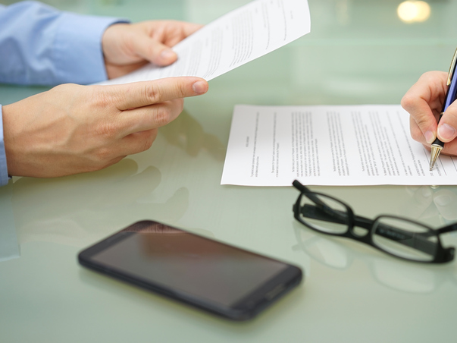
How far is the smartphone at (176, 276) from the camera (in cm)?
56.3
